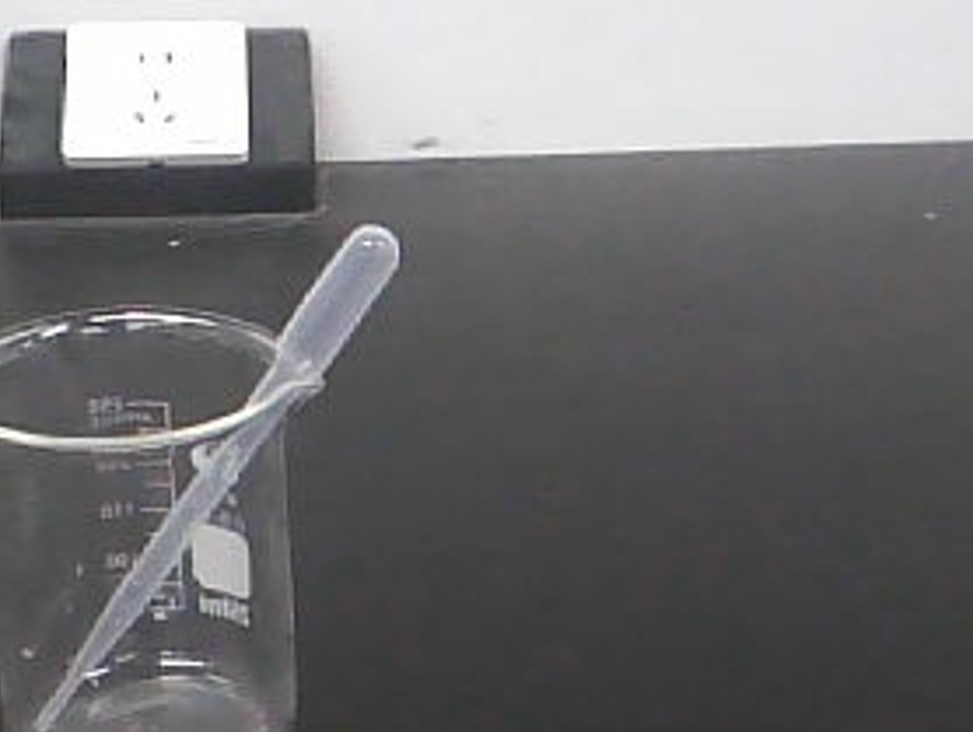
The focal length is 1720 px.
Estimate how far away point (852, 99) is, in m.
0.906
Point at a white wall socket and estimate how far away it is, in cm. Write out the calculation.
Pixel: (155, 85)
Edge pixels: (68, 92), (246, 92)
Size in pixels = 246 - 68 = 178 px
True size ≈ 8.5 cm
Distance from the camera = focal length × true size / size in pixels = 1720 × 8.5 / 178 = 82.1 cm
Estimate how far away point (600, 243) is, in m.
0.773
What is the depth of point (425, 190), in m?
0.856
